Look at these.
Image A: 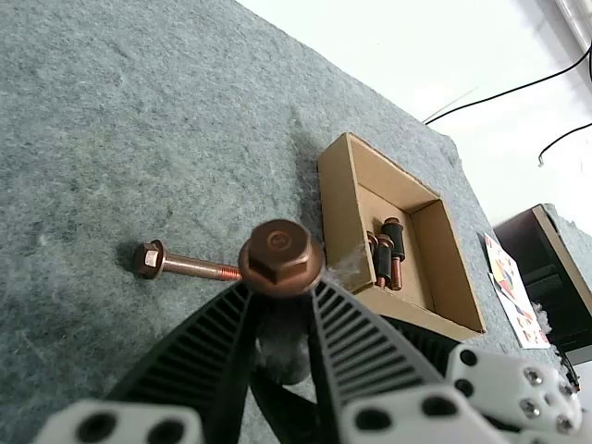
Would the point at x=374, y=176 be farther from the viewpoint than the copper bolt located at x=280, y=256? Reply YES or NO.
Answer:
YES
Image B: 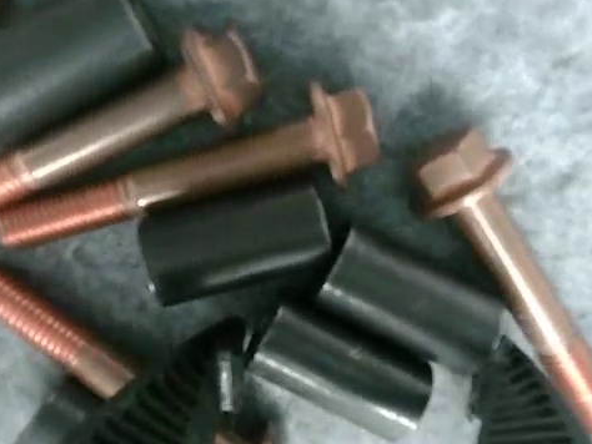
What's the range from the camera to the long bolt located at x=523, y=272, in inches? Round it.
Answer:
4 inches
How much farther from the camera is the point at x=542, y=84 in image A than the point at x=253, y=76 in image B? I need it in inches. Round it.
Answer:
23 inches
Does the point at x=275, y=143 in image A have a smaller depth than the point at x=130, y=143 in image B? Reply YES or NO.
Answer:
NO
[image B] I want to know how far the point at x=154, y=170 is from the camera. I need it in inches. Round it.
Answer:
4 inches
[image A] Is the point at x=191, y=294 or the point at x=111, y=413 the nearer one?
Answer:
the point at x=111, y=413
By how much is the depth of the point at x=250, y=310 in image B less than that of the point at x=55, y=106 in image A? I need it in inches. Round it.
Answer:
4 inches
